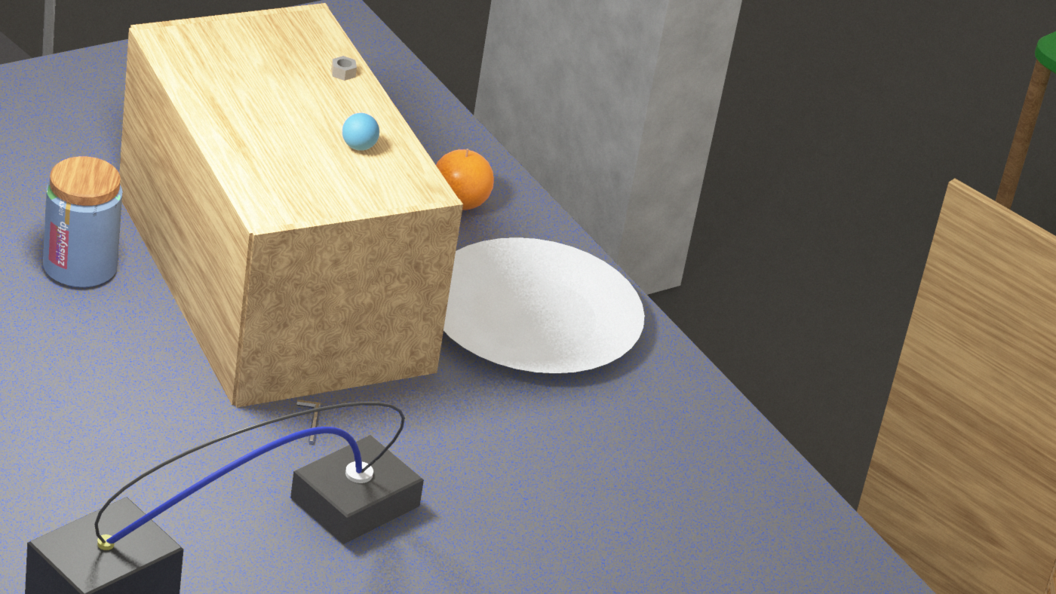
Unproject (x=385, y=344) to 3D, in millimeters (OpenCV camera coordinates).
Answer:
(-152, 51, 3055)

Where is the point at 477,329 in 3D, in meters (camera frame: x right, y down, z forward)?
(-0.056, 0.036, 3.177)

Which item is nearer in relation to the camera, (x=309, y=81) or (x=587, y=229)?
(x=309, y=81)

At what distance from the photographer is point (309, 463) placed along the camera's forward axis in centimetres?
290.4

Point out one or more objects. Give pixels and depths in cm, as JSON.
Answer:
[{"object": "jar", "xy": [82, 221], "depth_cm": 308.3}, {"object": "ball", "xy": [360, 131], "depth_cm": 300.3}]

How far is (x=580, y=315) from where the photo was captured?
322.5 centimetres

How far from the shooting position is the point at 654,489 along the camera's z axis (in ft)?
9.873

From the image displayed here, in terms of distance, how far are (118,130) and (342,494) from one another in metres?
0.716

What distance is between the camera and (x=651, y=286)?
4.718 metres

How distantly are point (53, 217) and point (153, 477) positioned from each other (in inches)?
13.75

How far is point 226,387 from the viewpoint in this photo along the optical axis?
3030 mm

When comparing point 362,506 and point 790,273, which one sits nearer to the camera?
point 362,506

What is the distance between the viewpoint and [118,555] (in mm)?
2658

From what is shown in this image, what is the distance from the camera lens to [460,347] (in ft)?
10.352

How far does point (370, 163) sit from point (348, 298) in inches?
5.72

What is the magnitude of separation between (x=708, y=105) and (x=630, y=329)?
1.385 meters

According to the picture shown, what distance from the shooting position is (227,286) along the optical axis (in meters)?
2.976

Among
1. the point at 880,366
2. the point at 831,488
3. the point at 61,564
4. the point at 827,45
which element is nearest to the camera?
the point at 61,564
